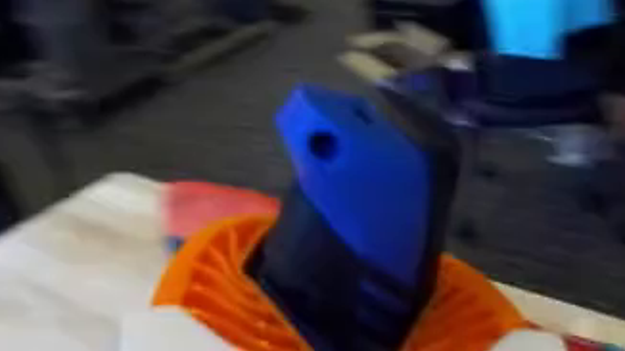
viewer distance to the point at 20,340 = 32 in
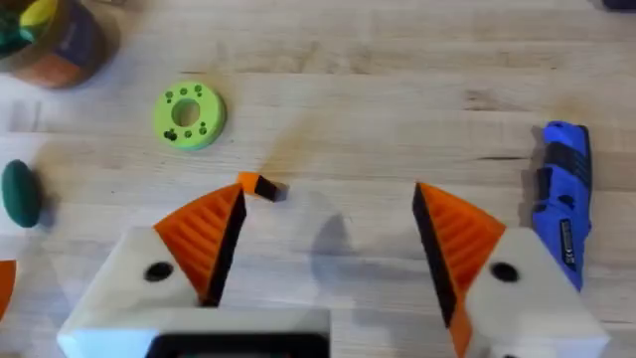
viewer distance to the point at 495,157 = 17 in
